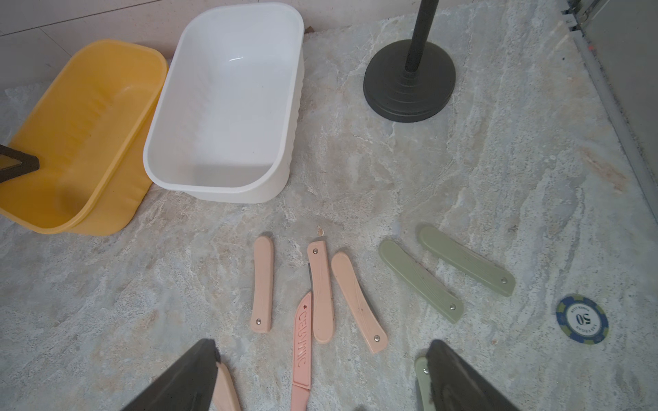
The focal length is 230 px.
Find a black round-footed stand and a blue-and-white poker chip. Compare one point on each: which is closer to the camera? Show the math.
Black round-footed stand: pixel (409, 82), depth ≈ 29.9 cm
Blue-and-white poker chip: pixel (581, 319), depth ≈ 21.9 cm
Compare the depths: 21.9 < 29.9
Closer: blue-and-white poker chip
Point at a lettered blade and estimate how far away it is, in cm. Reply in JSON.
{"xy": [302, 345], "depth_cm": 24.5}
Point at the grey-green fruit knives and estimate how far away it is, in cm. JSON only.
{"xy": [420, 281], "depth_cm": 24.0}
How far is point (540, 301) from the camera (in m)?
0.229
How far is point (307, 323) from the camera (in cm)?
25.0
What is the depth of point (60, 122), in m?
0.347
